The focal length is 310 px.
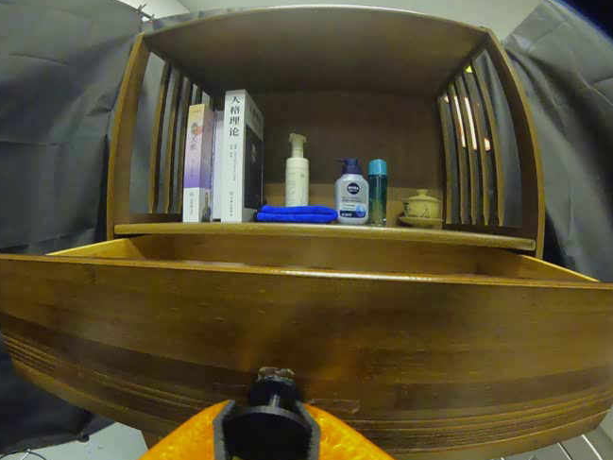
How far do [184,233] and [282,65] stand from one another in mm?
465

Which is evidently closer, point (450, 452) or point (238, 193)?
point (450, 452)

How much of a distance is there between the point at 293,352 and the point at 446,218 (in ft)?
1.940

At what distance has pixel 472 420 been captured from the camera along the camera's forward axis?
12.2 centimetres

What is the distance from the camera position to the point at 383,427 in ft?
0.415

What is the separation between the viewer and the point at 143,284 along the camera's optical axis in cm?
13.2

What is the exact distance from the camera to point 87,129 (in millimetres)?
806

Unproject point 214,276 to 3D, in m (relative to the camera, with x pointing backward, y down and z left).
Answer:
(-0.127, 0.022, 0.039)

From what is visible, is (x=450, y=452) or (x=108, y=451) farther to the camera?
(x=108, y=451)

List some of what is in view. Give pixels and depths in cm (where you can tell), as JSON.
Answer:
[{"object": "countertop", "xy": [464, 233]}, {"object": "white-and-blue bottle", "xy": [353, 194], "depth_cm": 56.4}, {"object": "white pump bottle", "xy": [297, 172], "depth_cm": 57.8}, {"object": "small ceramic pot", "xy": [421, 207], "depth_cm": 56.3}, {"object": "wooden drawer", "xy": [323, 336], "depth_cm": 12.5}, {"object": "folded blue cloth", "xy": [296, 212], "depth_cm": 52.0}]

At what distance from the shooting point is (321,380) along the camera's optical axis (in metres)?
0.127

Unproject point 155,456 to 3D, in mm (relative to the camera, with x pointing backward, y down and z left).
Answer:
(-63, 81, 47)

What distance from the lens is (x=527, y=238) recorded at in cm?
31.5

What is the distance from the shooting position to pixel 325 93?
685mm

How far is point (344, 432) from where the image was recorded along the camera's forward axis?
0.090 m

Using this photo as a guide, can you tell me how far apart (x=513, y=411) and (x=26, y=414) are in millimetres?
1138

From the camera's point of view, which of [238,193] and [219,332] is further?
[238,193]

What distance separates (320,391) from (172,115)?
0.560 m
